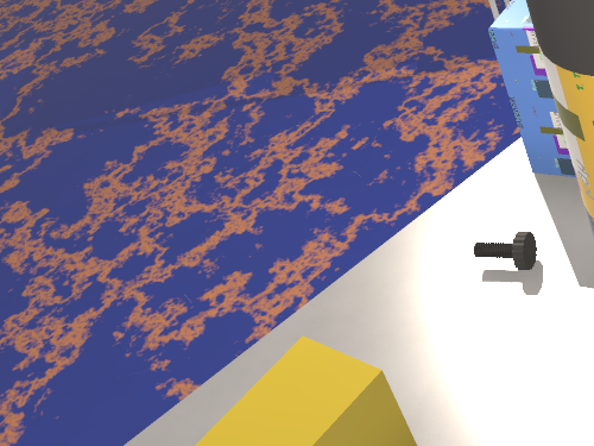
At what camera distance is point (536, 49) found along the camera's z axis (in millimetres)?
579

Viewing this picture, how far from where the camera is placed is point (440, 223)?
63.8cm

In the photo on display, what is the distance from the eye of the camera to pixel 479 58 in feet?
6.499

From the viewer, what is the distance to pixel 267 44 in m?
2.316

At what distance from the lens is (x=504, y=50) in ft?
1.942

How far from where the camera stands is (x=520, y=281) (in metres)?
0.578

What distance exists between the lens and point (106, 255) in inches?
76.13

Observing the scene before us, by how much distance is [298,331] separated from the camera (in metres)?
0.612

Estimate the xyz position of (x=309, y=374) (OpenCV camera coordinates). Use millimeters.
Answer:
(5, 64, 497)

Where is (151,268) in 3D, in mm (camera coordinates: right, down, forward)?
(-230, 71, 1855)
